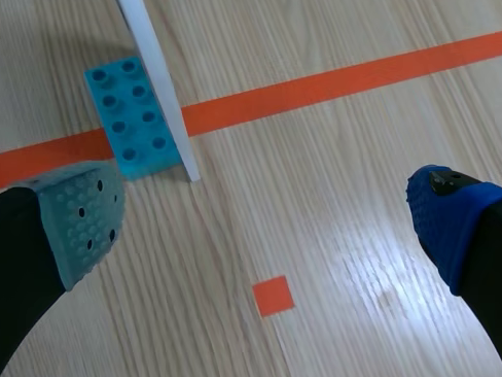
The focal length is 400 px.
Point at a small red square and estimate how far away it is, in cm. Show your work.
Position in the image: (273, 295)
Opposite edges: (256, 302), (289, 291)
Size in pixels = √((289 - 256)² + (302 - 291)²) = 35 px
Actual size ≈ 2.0 cm
Depth = focal length × actual size / size in pixels = 400 × 2.0 / 35 = 22.9 cm
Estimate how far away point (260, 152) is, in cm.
25.7
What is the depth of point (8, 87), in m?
0.233
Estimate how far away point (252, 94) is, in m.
0.266
